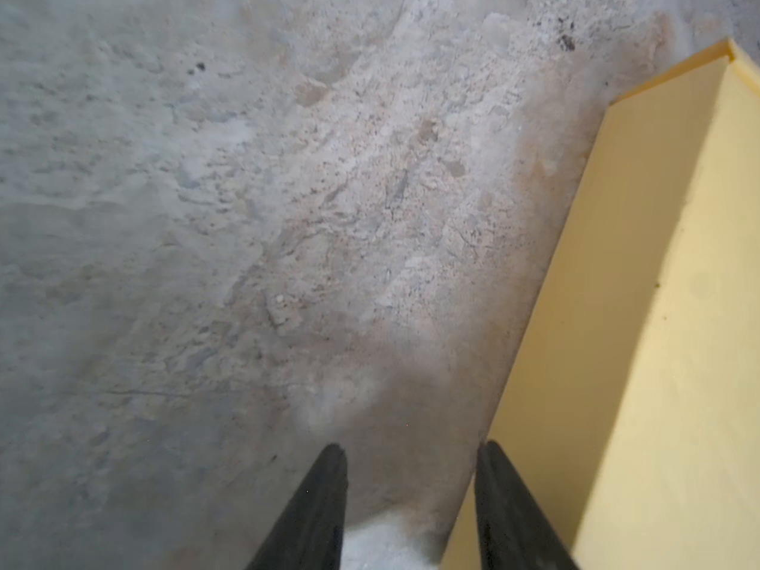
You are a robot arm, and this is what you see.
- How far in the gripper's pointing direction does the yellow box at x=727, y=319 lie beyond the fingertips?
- 2.0 cm.
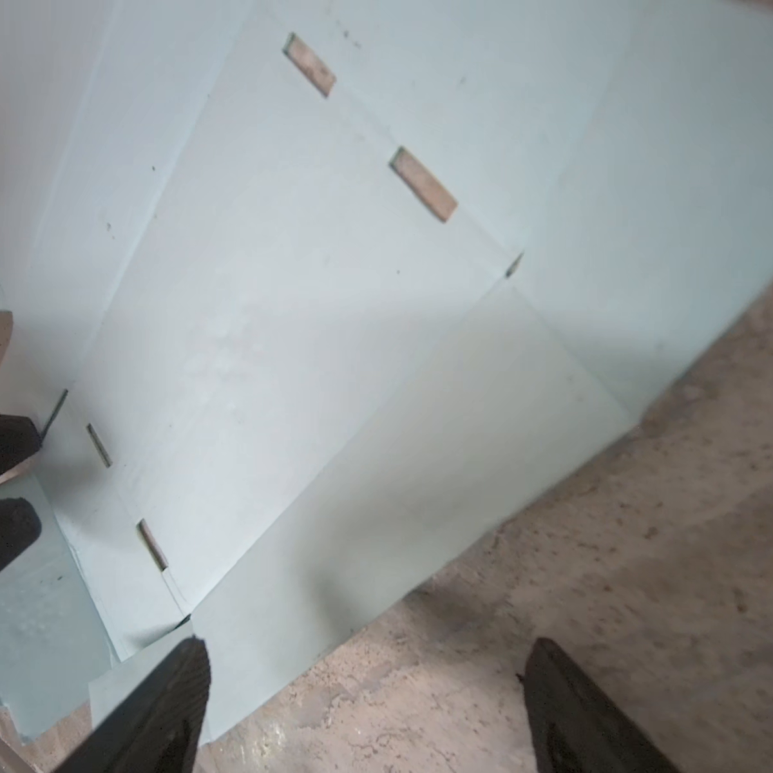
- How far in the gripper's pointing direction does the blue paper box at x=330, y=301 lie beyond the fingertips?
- 5.1 cm.
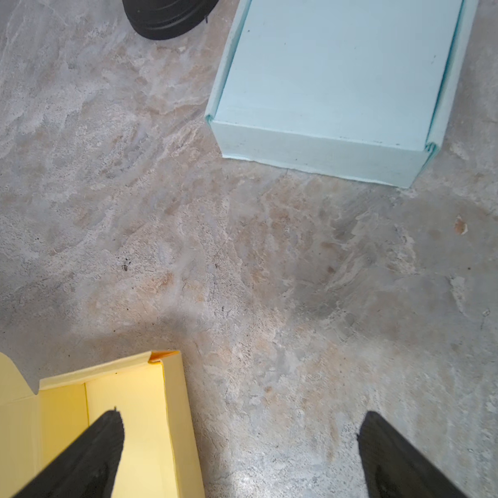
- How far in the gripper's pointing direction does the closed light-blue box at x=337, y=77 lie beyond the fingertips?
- 15.8 cm.
